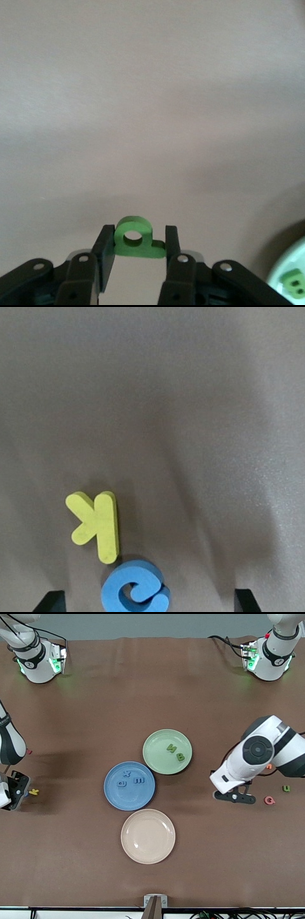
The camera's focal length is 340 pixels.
What depth would a depth sensor at the camera report for the blue letter near x=136, y=595?
1: 0.157m 2: 0.095m
1: 0.157m
If you stretched a string from the point at x=32, y=433 straight to the point at x=231, y=446, how long would it be?
1: 0.030m 2: 0.017m 3: 0.053m 4: 0.093m
4: 0.093m
The point at x=269, y=460 is how far from the camera?
1: 0.596m 2: 0.151m 3: 0.377m 4: 0.239m
2: 0.151m
Please determine how far apart the point at x=115, y=414 and the blue letter near x=136, y=595 are.
1: 0.085m 2: 0.054m
1: 0.085m
From this vantage point, how far off is the point at x=231, y=446?
1: 0.153m 2: 0.226m
1: 0.153m
